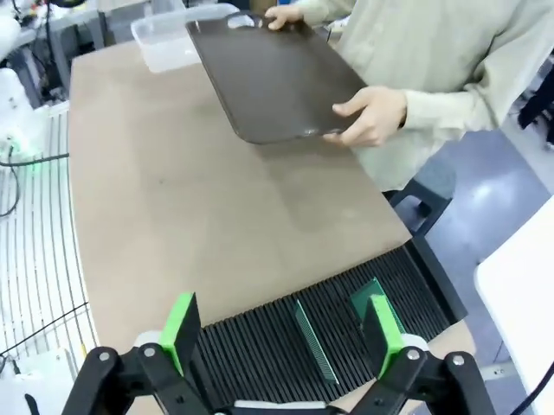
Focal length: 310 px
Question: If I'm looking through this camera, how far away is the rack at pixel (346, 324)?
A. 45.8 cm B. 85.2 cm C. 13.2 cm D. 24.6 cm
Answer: A

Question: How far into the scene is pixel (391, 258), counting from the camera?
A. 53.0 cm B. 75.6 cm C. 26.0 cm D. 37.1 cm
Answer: A

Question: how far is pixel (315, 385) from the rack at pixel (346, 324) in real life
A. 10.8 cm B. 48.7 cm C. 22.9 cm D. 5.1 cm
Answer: A

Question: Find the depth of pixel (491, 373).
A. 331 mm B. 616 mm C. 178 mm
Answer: B

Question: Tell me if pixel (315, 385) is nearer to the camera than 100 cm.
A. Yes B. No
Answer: A

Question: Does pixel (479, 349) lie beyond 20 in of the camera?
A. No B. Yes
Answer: B

